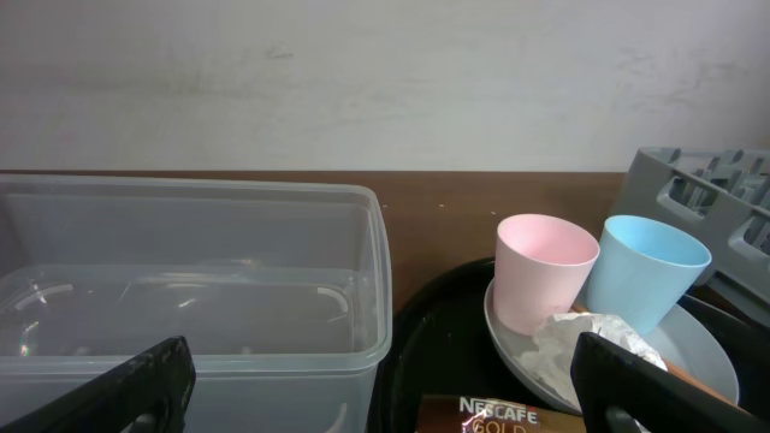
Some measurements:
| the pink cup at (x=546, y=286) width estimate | 6.8 cm |
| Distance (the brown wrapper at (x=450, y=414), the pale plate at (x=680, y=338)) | 22.8 cm |
